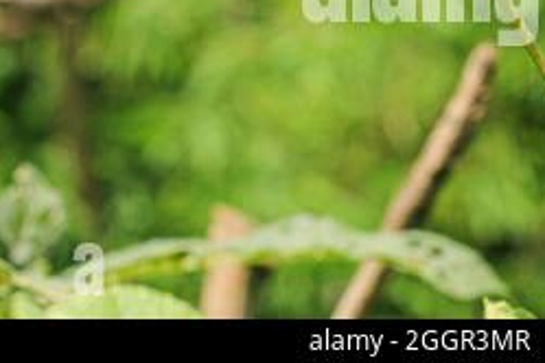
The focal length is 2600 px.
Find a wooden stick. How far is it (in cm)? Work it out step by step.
Location: (427, 173)
Opposite edges: (346, 318), (495, 49)
Apparent span = √((495 - 346)² + (318 - 49)²) = 308 px
Real span ≈ 19.1 cm
Distance = focal length · real span / apparent span = 2600 · 19.1 / 308 = 161.2 cm
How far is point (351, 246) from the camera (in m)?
1.558
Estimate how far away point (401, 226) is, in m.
1.642
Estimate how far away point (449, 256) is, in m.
1.581
